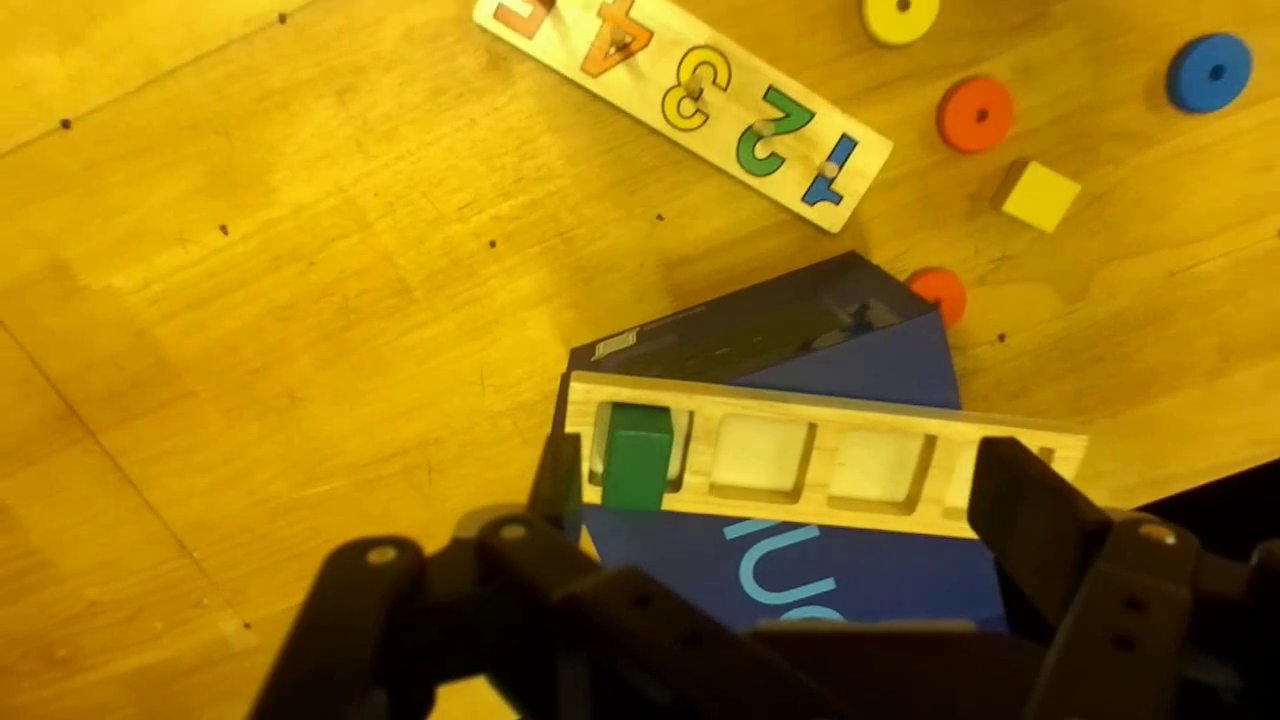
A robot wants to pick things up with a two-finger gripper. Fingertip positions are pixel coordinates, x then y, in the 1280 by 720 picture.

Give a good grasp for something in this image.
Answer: [[987, 173], [1069, 216]]

